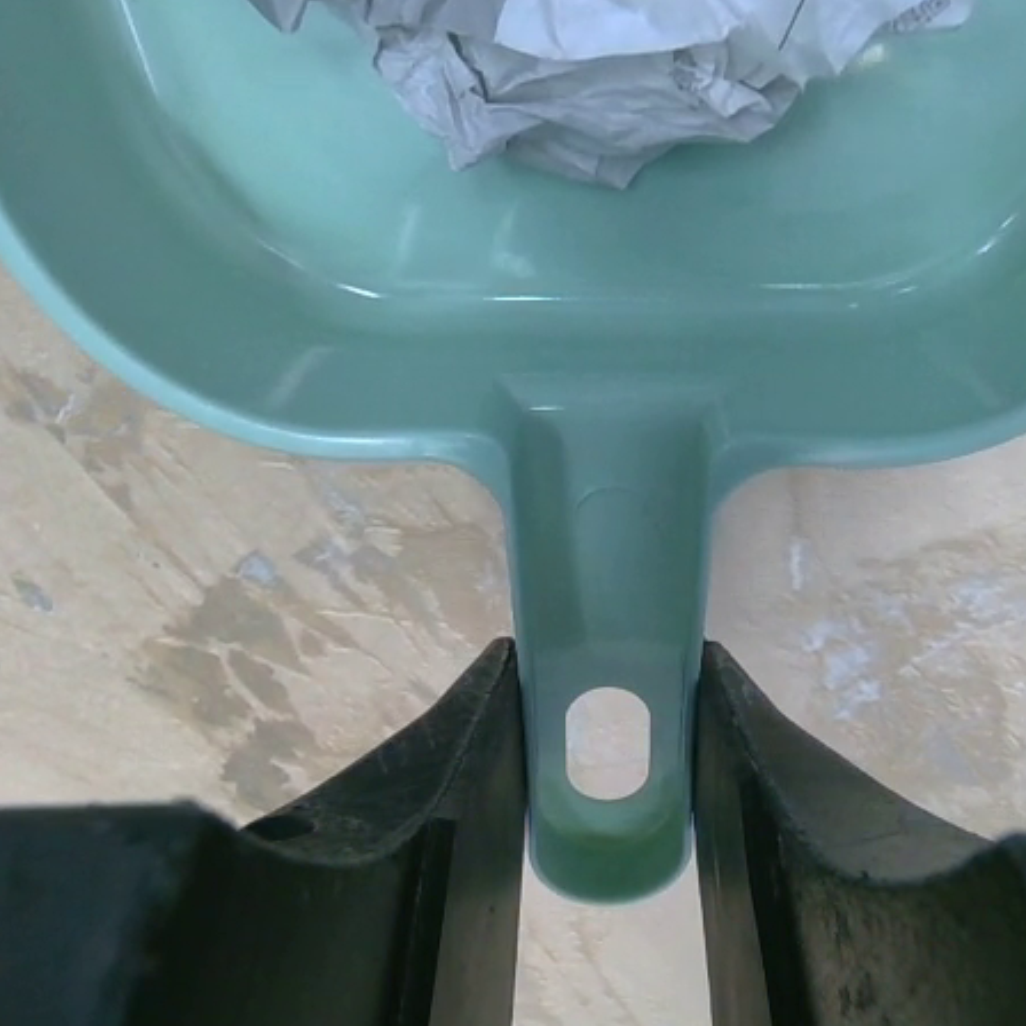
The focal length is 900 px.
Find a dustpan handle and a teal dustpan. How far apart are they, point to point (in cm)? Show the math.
Dustpan handle: pixel (610, 463), depth ≈ 11.5 cm
Teal dustpan: pixel (976, 223), depth ≈ 12.4 cm
Offset in the image plane ≈ 6.1 cm
Depth offset = 12.4 - 11.5 = 0.9 cm
Total distance = √(offset in the image plane² + depth offset²) = √(6.1² + 0.9²) = 6.2 cm
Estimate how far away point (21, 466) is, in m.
0.178
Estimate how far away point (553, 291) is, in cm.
13.1
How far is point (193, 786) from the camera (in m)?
0.230
